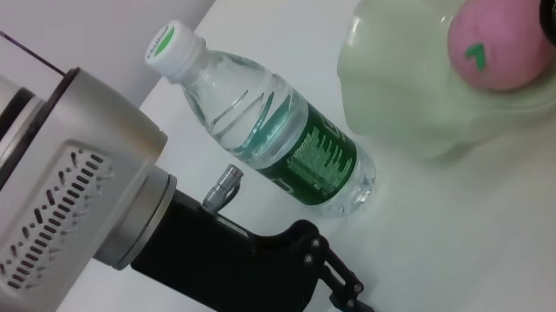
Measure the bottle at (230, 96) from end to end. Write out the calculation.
Physical size ≈ 17.9 cm
Edge pixels: (152, 42), (369, 194)
Size in the image = √((369 - 152)² + (194 - 42)²) = 265 px
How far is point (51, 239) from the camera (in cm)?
24.2
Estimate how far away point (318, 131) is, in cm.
40.7
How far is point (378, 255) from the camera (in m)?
0.42
